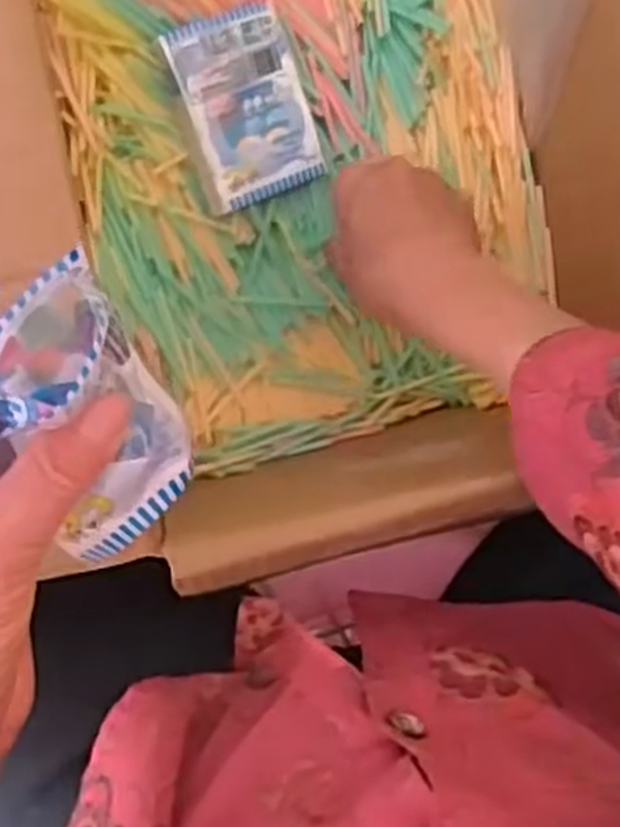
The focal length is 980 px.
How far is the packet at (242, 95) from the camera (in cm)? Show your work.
Edge pixels: (214, 16), (277, 195)
Actual size ~ 10.9 cm
Size in pixels = sqrt((277 - 214)**2 + (195 - 16)**2) = 190 px
Distance from the camera = focal length * actual size / size in pixels = 980 * 10.9 / 190 = 56.2 cm
